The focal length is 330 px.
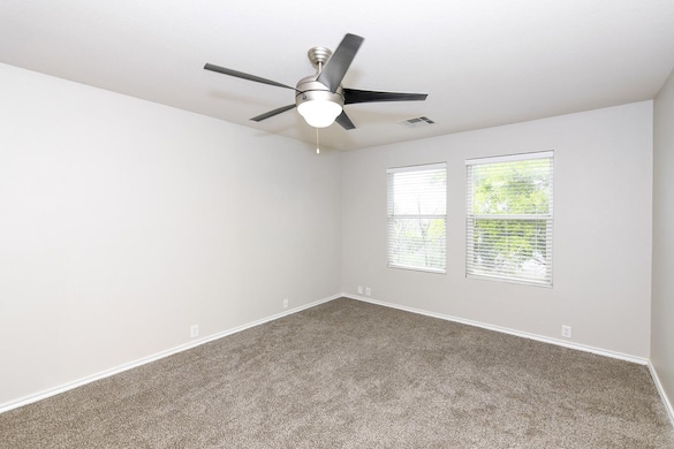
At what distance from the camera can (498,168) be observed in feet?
13.0

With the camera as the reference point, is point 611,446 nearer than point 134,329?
Yes

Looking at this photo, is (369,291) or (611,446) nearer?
(611,446)

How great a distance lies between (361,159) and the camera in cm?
525

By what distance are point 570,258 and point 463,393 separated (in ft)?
6.41

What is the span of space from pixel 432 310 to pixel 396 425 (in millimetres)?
2492

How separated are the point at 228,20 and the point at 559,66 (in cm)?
225

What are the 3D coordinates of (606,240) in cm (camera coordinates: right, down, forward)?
(269, 16, 324)

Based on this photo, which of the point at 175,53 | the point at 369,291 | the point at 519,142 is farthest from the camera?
the point at 369,291

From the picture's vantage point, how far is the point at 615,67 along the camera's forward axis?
7.69ft

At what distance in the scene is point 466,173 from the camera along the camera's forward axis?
418 centimetres

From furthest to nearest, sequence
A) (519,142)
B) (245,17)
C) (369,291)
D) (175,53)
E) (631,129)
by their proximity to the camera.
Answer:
(369,291), (519,142), (631,129), (175,53), (245,17)

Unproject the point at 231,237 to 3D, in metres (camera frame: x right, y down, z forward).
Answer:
(-1.25, 0.16, 3.90)

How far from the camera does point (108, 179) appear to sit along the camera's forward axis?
293 centimetres

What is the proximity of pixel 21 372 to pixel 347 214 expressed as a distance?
13.4ft

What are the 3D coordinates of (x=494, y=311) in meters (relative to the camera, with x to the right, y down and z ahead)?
(1.93, 1.06, 3.99)

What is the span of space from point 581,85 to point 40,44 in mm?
3941

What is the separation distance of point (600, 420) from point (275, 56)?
3318 mm

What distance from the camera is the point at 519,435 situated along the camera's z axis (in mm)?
2107

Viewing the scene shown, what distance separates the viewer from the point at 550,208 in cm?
359

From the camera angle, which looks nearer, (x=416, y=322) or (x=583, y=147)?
(x=583, y=147)

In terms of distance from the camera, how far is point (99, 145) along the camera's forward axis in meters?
2.87

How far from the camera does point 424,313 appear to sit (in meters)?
4.60
